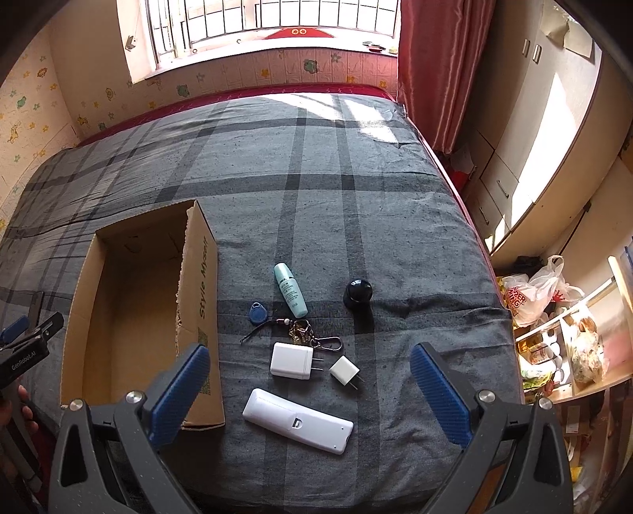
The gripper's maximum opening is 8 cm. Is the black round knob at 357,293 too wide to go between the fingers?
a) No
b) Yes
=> a
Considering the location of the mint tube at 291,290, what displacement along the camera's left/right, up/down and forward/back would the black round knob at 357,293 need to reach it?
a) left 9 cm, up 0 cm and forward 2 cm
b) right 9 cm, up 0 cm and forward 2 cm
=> a
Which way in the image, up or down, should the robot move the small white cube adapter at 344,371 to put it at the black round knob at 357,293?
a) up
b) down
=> a
